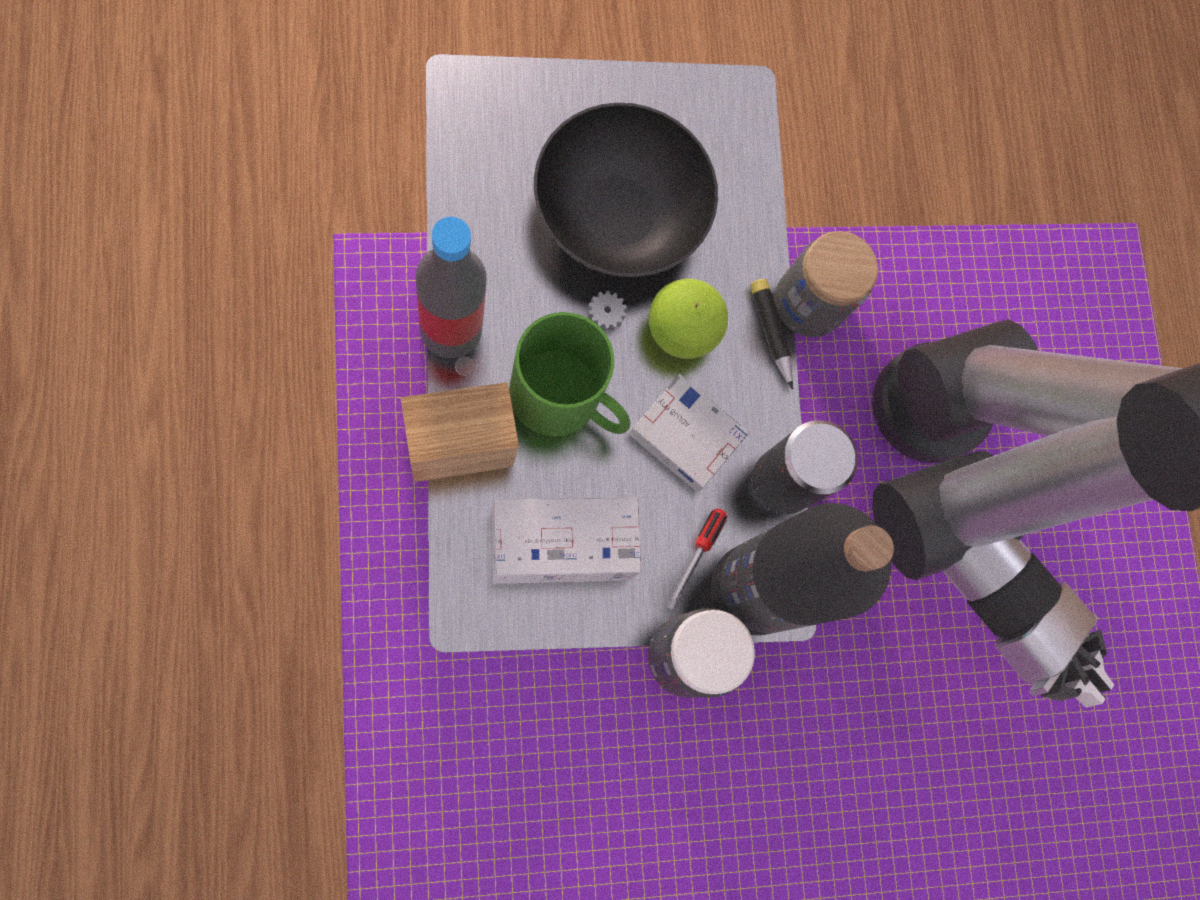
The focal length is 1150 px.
Q1. If you measured the jar at x=826, y=284 with a tape, what would you get along its longest side?
A1. 11.4 cm

Q2. Before the grasp: does the jar at x=826, y=284 fit within a 4 cm grip aperture?
A2. No

Q3. In this picture, how far from the camera is the box at x=688, y=433?
A3. 109.0 cm

Q4. how wide the box at x=688, y=433 is?
A4. 8.6 cm

Q5. what is distance of the bottle at x=805, y=571 to the camera
A5. 84.1 cm

Q6. Calculate the distance from the box at x=688, y=433 to the jar at x=826, y=284.
A6. 18.7 cm

